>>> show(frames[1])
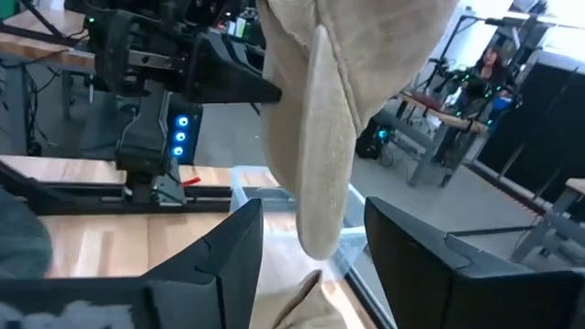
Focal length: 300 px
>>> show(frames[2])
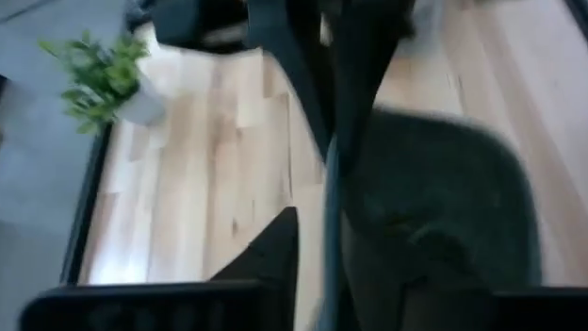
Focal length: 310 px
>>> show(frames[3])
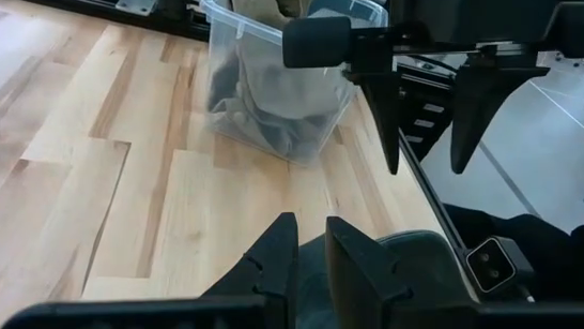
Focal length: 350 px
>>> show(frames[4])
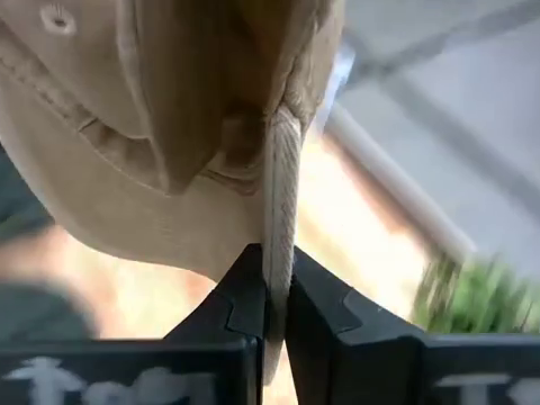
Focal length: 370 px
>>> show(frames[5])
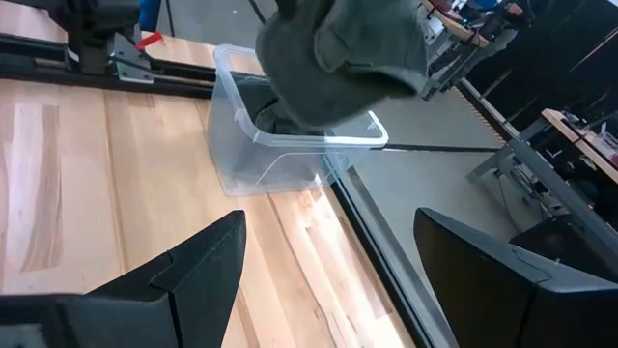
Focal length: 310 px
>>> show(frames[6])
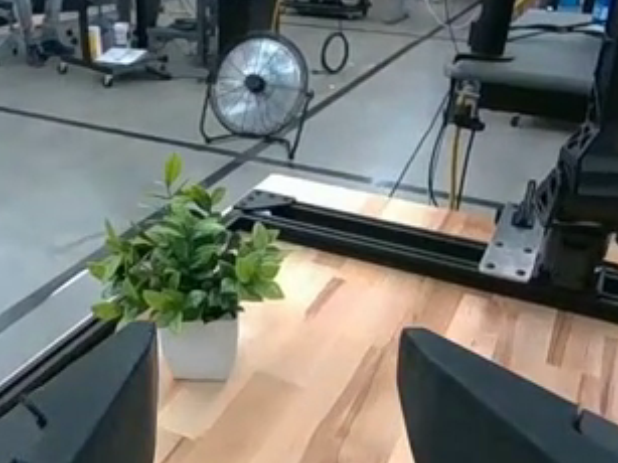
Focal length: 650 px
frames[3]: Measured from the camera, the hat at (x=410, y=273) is 0.07m away.
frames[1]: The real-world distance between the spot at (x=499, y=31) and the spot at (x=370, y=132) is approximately 1.96m.
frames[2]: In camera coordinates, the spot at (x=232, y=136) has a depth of 0.47m.
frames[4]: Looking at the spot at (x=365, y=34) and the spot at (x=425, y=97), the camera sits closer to the spot at (x=425, y=97).
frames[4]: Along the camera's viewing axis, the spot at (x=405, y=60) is 2.27m out.
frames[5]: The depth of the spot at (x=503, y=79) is 4.50m.
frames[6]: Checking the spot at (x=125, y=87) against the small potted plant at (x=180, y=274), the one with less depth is the small potted plant at (x=180, y=274).
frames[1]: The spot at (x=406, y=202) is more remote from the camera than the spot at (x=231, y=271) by 2.95m.
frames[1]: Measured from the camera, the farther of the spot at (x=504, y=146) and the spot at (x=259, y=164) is the spot at (x=504, y=146).
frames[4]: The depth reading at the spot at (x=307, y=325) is 0.07m.
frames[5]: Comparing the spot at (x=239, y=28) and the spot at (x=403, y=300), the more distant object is the spot at (x=239, y=28).
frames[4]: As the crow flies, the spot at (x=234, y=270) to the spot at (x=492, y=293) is 0.42m.
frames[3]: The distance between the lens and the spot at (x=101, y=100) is 0.40m.
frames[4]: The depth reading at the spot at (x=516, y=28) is 2.46m.
